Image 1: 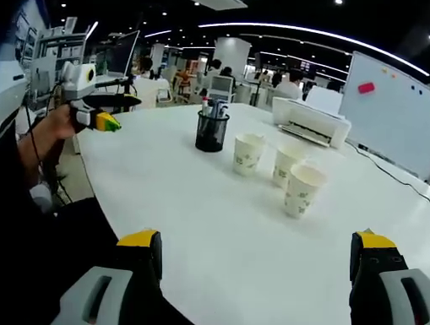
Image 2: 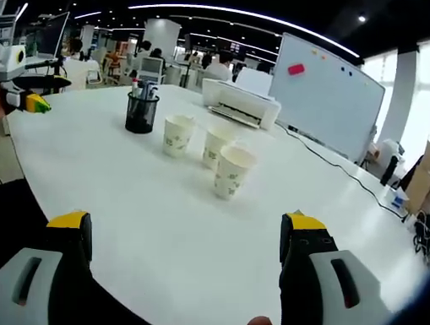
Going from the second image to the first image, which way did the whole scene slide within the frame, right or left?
right
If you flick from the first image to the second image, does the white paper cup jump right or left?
left
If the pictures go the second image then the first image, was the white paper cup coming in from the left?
yes
